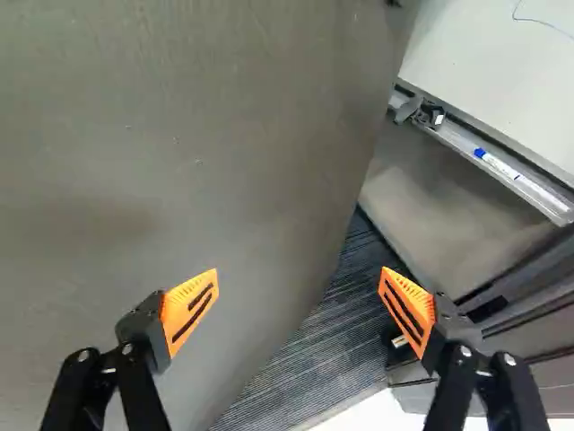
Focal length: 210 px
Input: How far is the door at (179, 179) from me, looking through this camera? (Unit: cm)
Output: The depth is 16.2 cm.
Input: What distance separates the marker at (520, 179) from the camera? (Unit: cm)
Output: I'd estimate 49.2 cm.
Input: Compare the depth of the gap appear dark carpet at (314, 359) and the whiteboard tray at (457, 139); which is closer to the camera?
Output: Closer: the whiteboard tray
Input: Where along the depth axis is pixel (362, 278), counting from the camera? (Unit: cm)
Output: Looks like 105.4 cm.
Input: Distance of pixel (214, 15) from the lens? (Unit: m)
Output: About 0.120 m from the camera.
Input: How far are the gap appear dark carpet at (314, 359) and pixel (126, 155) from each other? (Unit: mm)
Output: Straight line: 933 mm.
